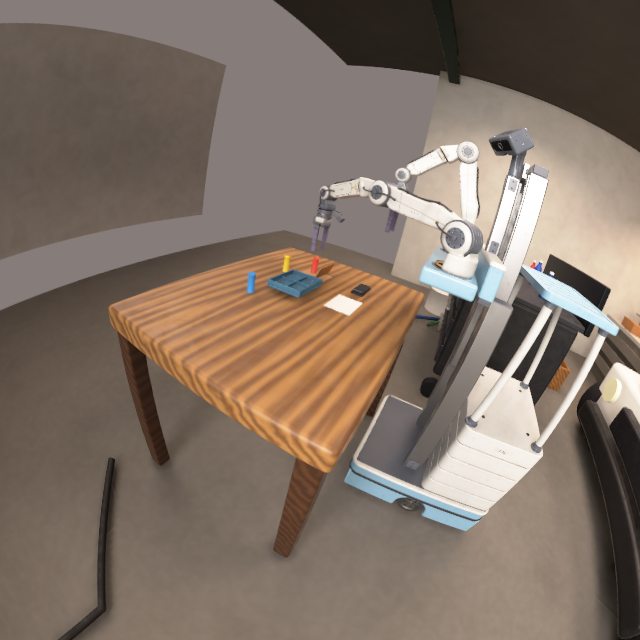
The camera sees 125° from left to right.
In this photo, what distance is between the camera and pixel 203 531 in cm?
90.9

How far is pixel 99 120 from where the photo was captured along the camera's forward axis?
300.8 cm

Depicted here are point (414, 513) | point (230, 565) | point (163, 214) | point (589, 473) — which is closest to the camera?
point (230, 565)

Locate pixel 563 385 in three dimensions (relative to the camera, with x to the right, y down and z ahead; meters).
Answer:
(2.742, 0.738, 2.455)

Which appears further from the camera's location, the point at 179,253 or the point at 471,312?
the point at 179,253

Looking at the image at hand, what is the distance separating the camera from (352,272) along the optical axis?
4.730 feet

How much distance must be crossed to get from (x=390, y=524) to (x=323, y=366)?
95.1cm

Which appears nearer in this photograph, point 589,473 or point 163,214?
point 589,473

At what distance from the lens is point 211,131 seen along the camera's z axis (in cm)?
521.1

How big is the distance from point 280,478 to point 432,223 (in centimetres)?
123.5

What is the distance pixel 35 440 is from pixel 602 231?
610.6 cm

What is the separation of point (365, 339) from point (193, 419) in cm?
109.2

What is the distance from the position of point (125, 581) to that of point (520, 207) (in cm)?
186.7

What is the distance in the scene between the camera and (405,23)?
6.469 ft

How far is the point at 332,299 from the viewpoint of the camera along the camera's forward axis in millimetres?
1088

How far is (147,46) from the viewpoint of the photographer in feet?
9.354

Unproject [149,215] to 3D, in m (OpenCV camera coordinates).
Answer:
(-3.361, -2.060, 4.871)

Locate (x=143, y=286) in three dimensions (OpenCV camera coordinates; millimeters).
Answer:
(-1793, -340, 2604)

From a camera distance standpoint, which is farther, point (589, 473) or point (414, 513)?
point (589, 473)

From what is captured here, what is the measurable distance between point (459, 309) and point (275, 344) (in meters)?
1.386

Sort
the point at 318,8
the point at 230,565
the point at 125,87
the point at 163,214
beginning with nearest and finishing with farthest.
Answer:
the point at 230,565
the point at 318,8
the point at 125,87
the point at 163,214

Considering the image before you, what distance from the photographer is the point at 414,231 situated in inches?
161.24

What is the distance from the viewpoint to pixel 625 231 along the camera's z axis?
2460 millimetres
